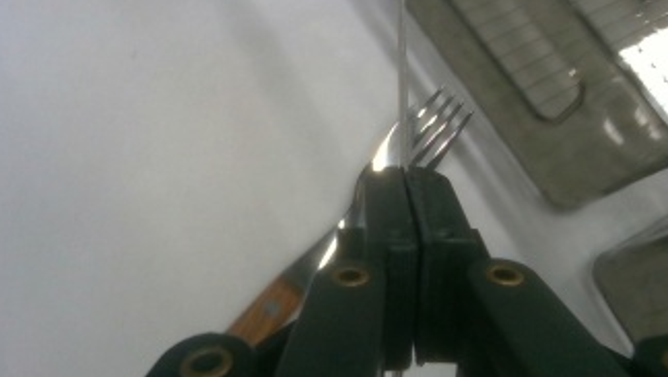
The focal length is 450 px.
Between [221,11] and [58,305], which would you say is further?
[221,11]

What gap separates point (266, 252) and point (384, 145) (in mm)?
69

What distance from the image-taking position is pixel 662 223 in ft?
0.629

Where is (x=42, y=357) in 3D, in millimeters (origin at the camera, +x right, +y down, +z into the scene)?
(-101, 59, 165)

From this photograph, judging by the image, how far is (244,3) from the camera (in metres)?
0.219

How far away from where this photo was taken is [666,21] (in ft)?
0.763

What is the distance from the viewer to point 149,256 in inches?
7.01

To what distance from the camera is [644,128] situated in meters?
0.130

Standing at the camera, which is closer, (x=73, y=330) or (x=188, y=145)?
(x=73, y=330)

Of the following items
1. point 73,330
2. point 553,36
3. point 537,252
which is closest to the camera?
point 553,36

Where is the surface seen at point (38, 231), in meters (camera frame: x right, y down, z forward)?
(-0.112, 0.016, 0.178)

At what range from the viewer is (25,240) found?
0.177 meters

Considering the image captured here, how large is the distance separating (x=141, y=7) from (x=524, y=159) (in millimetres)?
191

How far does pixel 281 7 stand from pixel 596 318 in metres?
0.201

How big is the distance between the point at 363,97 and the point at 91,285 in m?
0.134

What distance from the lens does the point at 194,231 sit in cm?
18.2

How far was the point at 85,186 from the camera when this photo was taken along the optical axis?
185 millimetres

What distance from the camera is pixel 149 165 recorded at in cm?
19.0

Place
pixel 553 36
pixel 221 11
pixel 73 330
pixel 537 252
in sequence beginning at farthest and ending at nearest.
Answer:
pixel 221 11
pixel 537 252
pixel 73 330
pixel 553 36

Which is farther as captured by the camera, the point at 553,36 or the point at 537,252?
the point at 537,252

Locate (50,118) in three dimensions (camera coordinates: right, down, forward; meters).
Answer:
(-0.118, -0.030, 0.193)

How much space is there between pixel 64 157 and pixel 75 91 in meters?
0.031

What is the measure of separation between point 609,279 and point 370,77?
135mm
